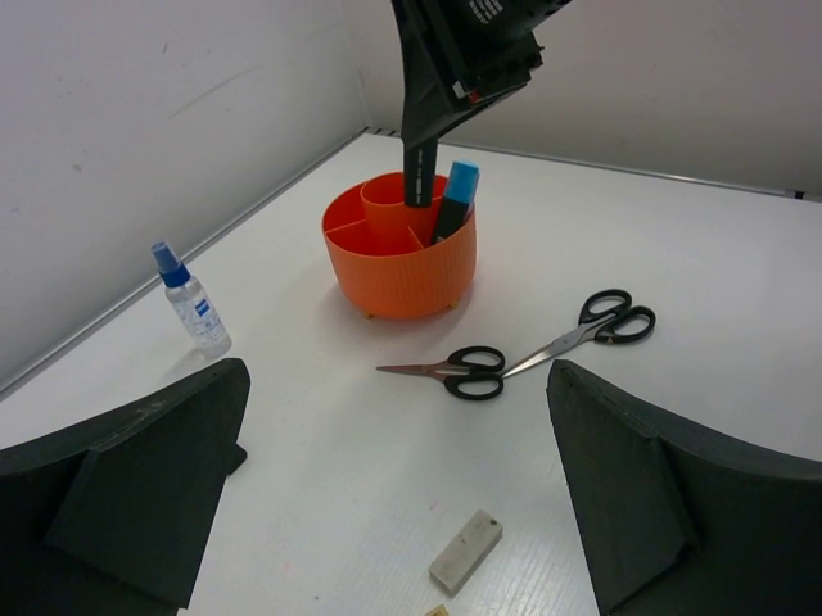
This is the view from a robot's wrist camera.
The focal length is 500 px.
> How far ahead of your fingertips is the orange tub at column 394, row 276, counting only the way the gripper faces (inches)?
Approximately 8.7 in.
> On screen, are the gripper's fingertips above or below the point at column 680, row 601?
The gripper's fingertips appear above the point at column 680, row 601 in the image.
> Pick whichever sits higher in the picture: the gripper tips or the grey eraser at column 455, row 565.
The gripper tips are higher in the picture.
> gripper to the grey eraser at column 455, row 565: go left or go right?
Pretty sure it's right.
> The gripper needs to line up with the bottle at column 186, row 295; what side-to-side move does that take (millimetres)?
Probably 199 mm to the left.
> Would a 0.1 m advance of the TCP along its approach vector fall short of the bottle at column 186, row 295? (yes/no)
Yes.
